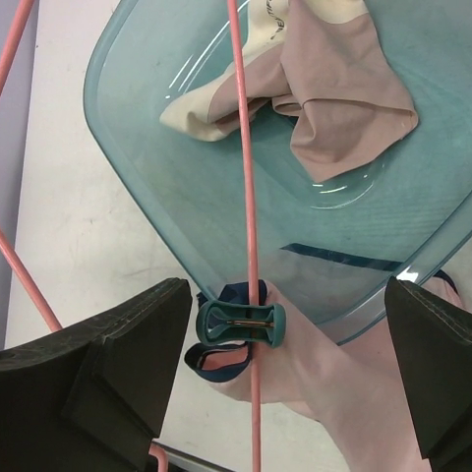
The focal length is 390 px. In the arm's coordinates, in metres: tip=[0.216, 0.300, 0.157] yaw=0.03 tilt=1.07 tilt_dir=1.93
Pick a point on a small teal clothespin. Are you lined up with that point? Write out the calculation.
Small teal clothespin: at (241, 324)
Going straight down, the gripper lands at: (393, 280)
Error right in the picture ≈ -0.026 m
Error up in the picture ≈ -0.018 m
Picture right, in the arm's axes = (cos(yaw), sin(yaw)) = (cos(0.03), sin(0.03)) = (1.000, 0.030)
Picture up, in the arm's axes = (-sin(yaw), cos(yaw)) = (-0.030, 1.000)
Move = error right × picture right + error up × picture up = -0.026 × (1.000, 0.030) + (-0.018) × (-0.030, 1.000) = (-0.025, -0.019) m
Goal = tip + move = (0.216, 0.300) + (-0.025, -0.019) = (0.191, 0.281) m
Distance to move = √((-0.025)² + (-0.019)²) = 0.031 m
Lined up (within 0.02 m)? 0.031 ≥ 0.02, so no
